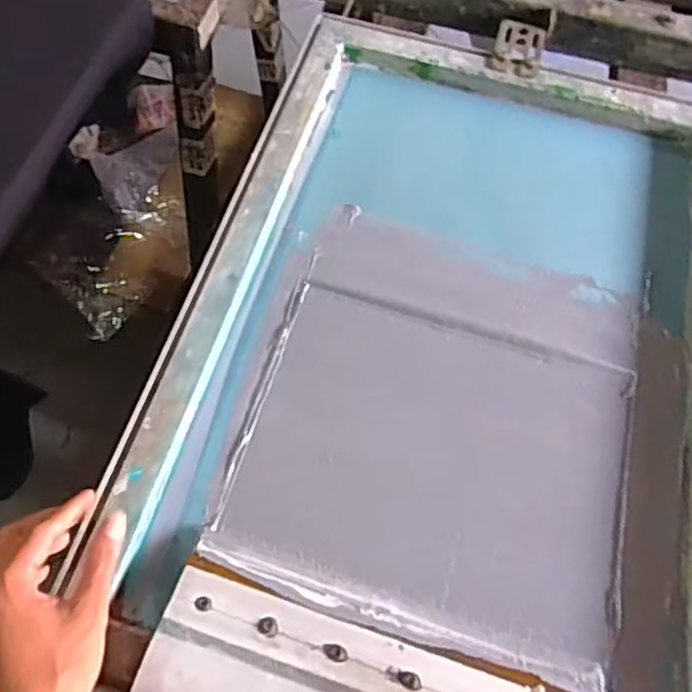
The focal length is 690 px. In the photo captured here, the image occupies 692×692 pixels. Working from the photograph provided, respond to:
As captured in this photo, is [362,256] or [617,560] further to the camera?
[362,256]

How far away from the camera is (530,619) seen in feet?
1.758

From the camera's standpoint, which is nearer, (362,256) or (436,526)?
(436,526)

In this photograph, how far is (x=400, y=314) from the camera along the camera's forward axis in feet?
2.076

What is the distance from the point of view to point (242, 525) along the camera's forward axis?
0.549 metres

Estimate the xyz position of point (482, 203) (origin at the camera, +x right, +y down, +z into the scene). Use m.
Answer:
(0.143, -0.151, 0.720)

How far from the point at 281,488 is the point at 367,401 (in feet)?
0.335

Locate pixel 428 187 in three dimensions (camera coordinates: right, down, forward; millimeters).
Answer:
(88, -169, 724)

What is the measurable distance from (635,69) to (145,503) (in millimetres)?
741

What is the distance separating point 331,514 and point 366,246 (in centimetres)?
24.9

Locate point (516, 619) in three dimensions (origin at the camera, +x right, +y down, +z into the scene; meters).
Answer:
(0.123, 0.196, 0.535)

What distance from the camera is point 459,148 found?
2.418 feet

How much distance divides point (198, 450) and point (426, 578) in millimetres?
203

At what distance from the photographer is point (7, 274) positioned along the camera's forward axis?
130.9cm

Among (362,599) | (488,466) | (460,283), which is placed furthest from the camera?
(460,283)

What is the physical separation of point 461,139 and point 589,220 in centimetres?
16.0

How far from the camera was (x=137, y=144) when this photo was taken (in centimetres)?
157.9

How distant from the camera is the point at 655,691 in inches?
20.71

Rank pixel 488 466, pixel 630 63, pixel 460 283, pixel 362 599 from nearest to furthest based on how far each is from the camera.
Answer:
pixel 362 599
pixel 488 466
pixel 460 283
pixel 630 63

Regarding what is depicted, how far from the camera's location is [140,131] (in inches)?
62.74

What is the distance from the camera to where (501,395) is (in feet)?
1.989

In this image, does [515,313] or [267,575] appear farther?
[515,313]

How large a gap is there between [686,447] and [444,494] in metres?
0.208
